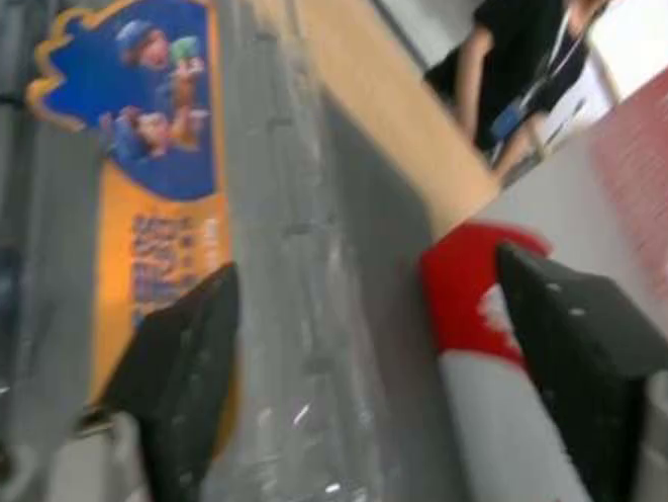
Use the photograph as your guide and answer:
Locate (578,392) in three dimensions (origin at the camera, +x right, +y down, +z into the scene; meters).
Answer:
(0.046, 0.020, 0.094)

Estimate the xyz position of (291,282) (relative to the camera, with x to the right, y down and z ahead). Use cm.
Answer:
(-2.3, 1.3, 26.2)

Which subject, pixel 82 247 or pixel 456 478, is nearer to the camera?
pixel 82 247

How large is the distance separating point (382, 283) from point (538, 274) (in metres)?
0.240

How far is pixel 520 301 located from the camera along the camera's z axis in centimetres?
11.5

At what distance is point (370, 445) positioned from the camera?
258 millimetres

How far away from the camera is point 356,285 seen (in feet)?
1.033

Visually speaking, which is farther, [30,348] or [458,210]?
[458,210]

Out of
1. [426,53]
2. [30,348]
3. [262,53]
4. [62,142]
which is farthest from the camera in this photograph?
[426,53]

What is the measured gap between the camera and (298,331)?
250 millimetres

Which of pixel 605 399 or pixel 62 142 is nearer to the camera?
pixel 605 399

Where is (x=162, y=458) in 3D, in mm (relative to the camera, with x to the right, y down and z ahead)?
(-29, 26, 82)

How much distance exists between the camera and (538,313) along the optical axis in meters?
0.107

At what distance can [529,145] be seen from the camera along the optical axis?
1873mm

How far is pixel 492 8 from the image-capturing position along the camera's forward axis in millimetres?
1771

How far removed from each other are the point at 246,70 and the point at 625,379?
0.283m

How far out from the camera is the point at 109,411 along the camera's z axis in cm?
8.2

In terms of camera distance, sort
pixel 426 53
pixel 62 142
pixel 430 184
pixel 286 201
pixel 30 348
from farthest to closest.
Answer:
pixel 426 53 > pixel 430 184 > pixel 286 201 > pixel 62 142 > pixel 30 348

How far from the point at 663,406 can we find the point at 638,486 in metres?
0.014

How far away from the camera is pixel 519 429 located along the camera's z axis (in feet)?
0.964

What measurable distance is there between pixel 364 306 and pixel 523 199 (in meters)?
0.130

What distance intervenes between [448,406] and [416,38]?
9.507ft

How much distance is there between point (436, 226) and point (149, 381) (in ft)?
1.379
